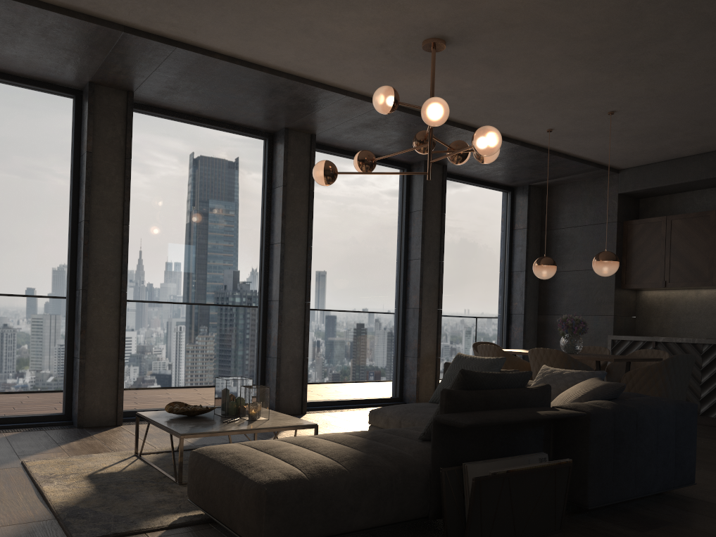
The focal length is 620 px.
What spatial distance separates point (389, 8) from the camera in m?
4.23

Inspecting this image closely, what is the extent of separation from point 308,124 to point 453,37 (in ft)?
7.41

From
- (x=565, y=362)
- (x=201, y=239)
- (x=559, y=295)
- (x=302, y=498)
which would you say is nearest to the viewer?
(x=302, y=498)

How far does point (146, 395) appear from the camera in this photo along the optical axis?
5.92m

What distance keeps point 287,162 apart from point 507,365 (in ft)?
10.0

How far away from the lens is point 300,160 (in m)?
6.76

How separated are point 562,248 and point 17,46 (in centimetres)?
671

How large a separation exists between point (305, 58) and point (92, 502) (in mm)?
3567

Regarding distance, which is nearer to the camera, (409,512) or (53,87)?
(409,512)

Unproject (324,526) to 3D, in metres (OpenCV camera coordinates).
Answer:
(-0.14, 1.08, 2.52)

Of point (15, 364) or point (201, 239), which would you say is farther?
point (201, 239)

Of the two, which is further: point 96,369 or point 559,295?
point 559,295

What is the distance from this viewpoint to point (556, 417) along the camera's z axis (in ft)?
9.92

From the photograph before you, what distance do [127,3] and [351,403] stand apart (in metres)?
4.68

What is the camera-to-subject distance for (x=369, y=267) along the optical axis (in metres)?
7.53

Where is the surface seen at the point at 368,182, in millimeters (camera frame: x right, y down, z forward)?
(127, -1023, 7586)

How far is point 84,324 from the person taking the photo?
538cm

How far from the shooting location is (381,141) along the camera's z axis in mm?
6995

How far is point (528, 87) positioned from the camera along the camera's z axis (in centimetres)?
547

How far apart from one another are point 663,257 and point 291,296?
178 inches

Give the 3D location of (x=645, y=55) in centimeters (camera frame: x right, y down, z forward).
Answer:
(214, -157, 479)

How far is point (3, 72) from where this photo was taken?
5411 mm

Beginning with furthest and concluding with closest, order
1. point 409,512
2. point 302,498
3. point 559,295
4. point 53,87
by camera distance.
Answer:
point 559,295
point 53,87
point 409,512
point 302,498
